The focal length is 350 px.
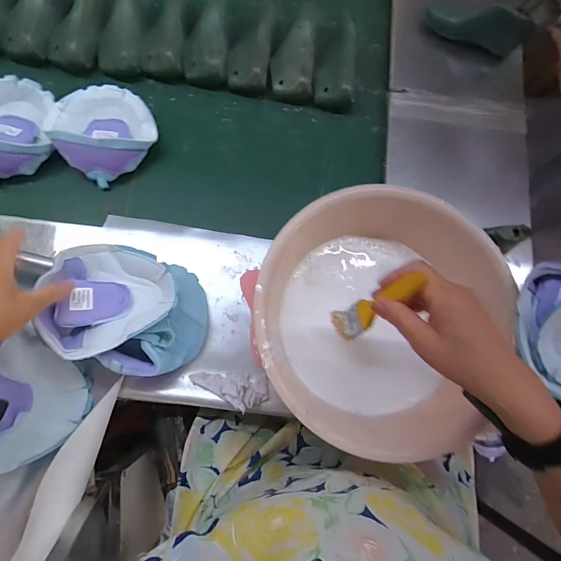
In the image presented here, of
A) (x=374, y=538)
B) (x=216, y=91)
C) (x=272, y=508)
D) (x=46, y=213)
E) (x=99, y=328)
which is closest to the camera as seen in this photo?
(x=374, y=538)

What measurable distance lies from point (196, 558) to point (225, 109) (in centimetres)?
62.8

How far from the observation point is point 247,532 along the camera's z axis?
24.5 cm

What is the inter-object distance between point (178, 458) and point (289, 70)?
2.114 ft

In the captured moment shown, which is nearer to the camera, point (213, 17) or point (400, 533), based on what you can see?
point (400, 533)

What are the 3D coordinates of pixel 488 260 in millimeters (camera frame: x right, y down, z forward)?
(253, -24, 417)

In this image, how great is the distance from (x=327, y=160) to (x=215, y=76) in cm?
24.2

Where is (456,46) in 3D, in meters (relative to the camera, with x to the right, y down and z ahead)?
(0.364, -0.482, 0.712)

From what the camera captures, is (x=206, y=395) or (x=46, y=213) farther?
(x=46, y=213)

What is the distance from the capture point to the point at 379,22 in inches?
26.17

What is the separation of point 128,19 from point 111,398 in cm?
62.3

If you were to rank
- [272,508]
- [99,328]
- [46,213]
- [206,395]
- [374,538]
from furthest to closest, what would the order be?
[46,213]
[206,395]
[99,328]
[272,508]
[374,538]

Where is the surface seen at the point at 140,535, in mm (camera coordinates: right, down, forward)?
(-216, 393, 532)

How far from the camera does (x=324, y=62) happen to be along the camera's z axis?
0.62 meters

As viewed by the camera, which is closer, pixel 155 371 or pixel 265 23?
pixel 155 371

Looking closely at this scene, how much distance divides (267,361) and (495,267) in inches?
11.62

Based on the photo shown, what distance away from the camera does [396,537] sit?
237mm

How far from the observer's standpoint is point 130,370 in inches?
16.50

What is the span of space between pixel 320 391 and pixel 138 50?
2.153 feet

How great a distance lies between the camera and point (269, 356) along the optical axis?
14.68 inches

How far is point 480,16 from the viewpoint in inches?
22.63

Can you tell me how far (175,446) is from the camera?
497 mm

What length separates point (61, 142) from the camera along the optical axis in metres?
0.53
